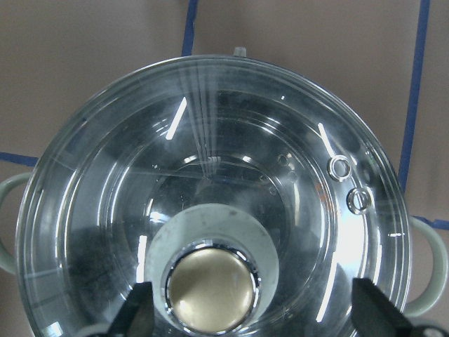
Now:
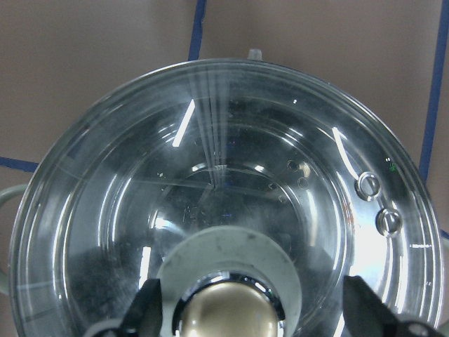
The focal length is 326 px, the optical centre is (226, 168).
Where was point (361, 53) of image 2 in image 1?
[345, 50]
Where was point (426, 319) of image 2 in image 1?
[396, 291]
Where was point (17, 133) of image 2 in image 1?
[19, 127]
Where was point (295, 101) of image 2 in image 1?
[275, 94]
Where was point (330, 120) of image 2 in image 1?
[307, 110]
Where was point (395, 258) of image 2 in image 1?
[370, 236]
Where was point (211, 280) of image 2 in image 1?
[195, 247]
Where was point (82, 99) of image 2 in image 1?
[80, 95]
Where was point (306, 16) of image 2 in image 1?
[292, 16]
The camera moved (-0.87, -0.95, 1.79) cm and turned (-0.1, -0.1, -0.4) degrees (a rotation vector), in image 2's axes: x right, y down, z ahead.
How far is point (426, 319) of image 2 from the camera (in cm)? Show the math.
In image 1: (396, 291)
Lens distortion: small
Corrected for the turn = (396, 291) rotated by (0.1, 0.1, 0.4) degrees = (396, 292)
Disparity in x = 396 - 426 = -30 px
Pixels from centre = 396 - 226 = 170 px
Depth = (focal length × move right - pixels from centre × move ahead) / disparity = (326 × (-0.87) - 170 × 1.79) / (-30) = (-283.62 - 304.3) / (-30) = -587.92 / (-30) = 19.6 cm
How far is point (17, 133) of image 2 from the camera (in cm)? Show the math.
In image 1: (19, 127)
Lens distortion: small
Corrected for the turn = (19, 127) rotated by (0.1, 0.1, 0.4) degrees = (20, 125)
Disparity in y = 125 - 133 = -8 px, too small to triangulate
Depth by eye ≈ 32.2 cm
